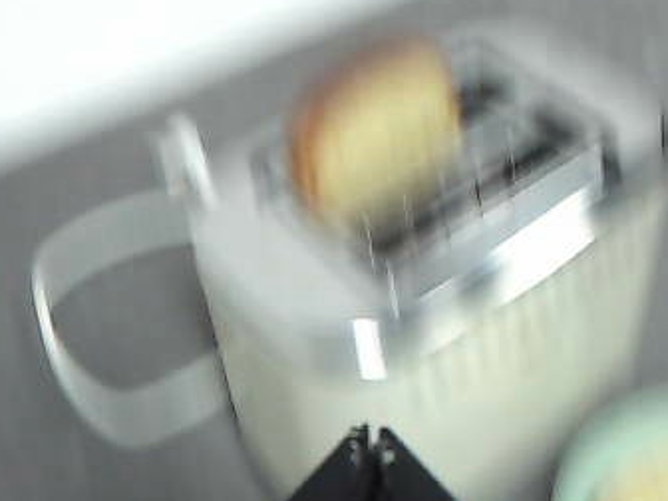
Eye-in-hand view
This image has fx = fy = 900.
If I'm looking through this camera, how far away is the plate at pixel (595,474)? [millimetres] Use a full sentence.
The plate at pixel (595,474) is at a depth of 520 millimetres.

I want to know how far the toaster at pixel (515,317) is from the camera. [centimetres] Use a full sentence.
Relative to the camera, the toaster at pixel (515,317) sits at a depth of 44.4 centimetres.

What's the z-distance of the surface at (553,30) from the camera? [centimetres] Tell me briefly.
The surface at (553,30) sits 89.7 centimetres from the camera.

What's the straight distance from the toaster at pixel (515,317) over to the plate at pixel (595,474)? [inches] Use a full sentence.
In the real scene, the toaster at pixel (515,317) and the plate at pixel (595,474) are separated by 5.5 inches, point to point.

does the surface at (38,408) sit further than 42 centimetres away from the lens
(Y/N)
Y.

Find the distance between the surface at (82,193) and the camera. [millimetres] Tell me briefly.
The surface at (82,193) sits 780 millimetres from the camera.

